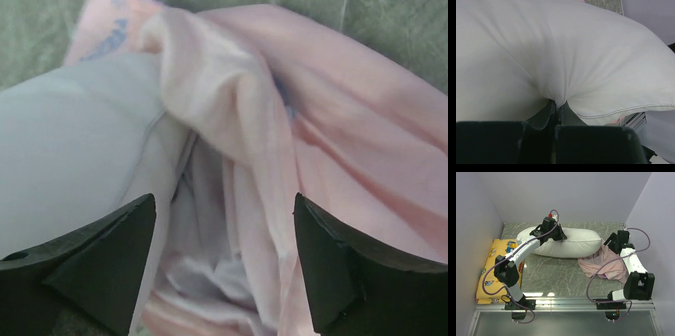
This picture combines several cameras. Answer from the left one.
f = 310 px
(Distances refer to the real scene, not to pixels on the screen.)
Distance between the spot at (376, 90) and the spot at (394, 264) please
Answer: 15.4 cm
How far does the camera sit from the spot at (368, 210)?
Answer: 18.2 cm
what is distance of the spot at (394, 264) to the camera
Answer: 6.7 cm
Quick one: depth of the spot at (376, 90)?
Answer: 19.0 cm
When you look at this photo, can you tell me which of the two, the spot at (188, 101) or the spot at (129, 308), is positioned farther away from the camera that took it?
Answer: the spot at (188, 101)
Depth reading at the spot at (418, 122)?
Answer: 18.7 cm
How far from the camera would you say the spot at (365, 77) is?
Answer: 19.1 cm
